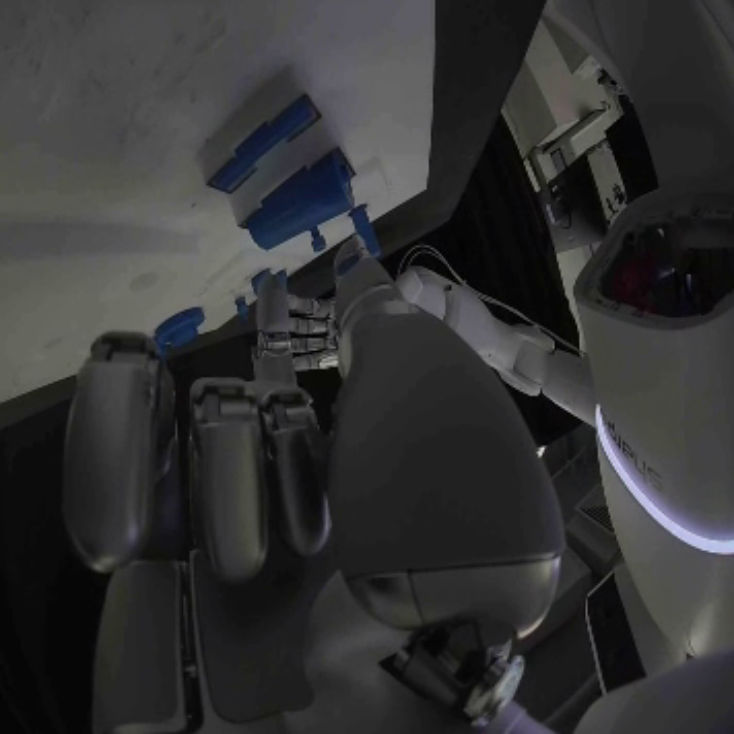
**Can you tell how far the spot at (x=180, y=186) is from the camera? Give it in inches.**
4.1in

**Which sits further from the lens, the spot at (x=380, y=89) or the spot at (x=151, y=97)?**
the spot at (x=380, y=89)

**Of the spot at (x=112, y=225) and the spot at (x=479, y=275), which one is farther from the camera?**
the spot at (x=479, y=275)

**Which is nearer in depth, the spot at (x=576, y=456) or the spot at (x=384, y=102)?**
the spot at (x=384, y=102)

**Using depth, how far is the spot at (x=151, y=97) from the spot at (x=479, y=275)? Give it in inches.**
53.6in

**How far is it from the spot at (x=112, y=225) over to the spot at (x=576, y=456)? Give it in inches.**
129.0in

